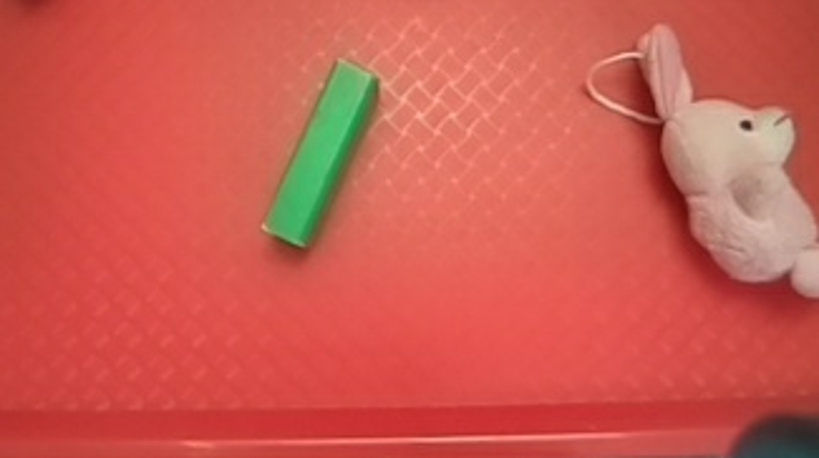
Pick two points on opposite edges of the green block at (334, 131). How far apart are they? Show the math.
Actual size ≈ 6.0 cm
Edges: (284, 243), (363, 69)
Apparent size = sqrt((363 - 284)^2 + (243 - 69)^2) = 191 px
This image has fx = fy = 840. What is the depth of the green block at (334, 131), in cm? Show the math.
Distance from the camera = focal length * actual size / apparent size = 840 * 6.0 / 191 = 26.4 cm
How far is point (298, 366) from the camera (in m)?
0.28
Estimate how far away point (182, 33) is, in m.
0.28
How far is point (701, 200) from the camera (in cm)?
26.1
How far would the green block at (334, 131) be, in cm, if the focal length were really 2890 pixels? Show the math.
Distance from the camera = focal length * actual size / apparent size = 2890 * 6.0 / 191 = 90.8 cm
